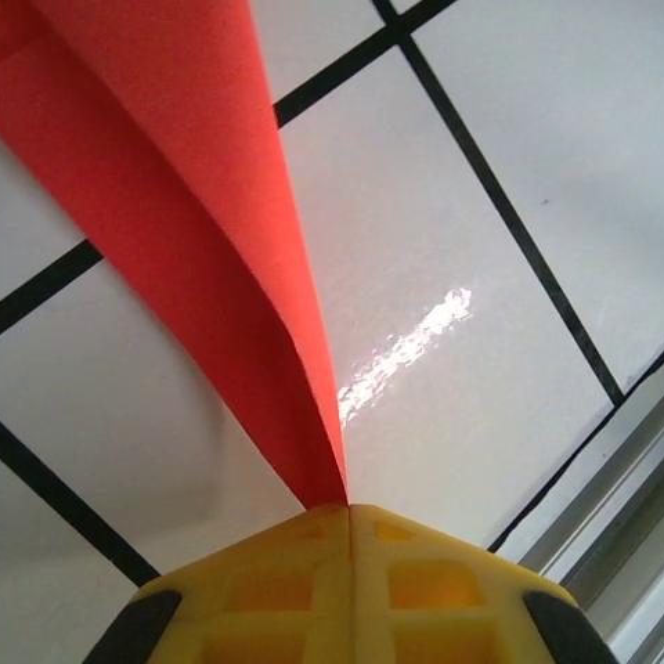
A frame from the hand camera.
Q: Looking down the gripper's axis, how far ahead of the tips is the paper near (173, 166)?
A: ~0.8 inches
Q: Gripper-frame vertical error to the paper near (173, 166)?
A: Up by 2.3 inches
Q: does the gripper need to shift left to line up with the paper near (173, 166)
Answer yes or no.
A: Yes
